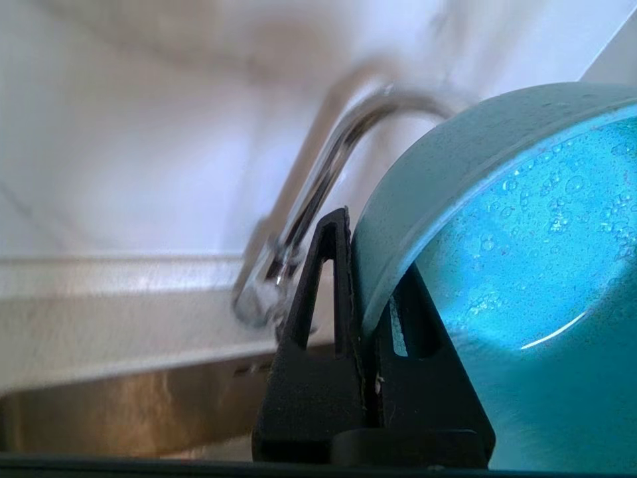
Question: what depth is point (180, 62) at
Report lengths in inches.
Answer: 14.2 inches.

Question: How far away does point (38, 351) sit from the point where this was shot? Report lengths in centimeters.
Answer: 37.9 centimeters.

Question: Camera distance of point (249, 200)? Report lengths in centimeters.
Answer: 48.3 centimeters.

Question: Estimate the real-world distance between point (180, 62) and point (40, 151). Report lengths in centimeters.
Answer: 14.0 centimeters.

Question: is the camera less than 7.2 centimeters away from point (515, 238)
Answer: No.

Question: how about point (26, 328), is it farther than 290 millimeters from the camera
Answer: Yes.

